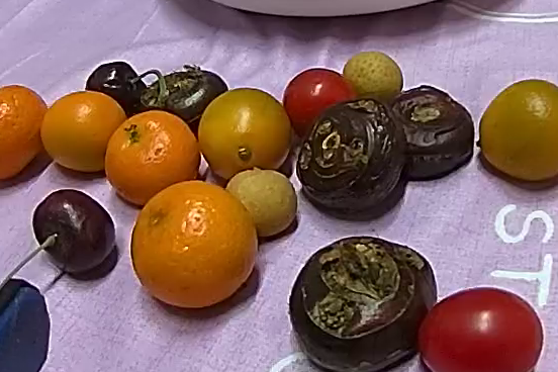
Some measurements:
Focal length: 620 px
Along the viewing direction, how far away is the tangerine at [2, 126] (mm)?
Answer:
248 mm
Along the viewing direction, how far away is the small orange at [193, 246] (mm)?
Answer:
178 mm
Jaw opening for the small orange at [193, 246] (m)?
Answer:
0.040 m
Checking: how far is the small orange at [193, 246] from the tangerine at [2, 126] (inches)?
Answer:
5.0 in
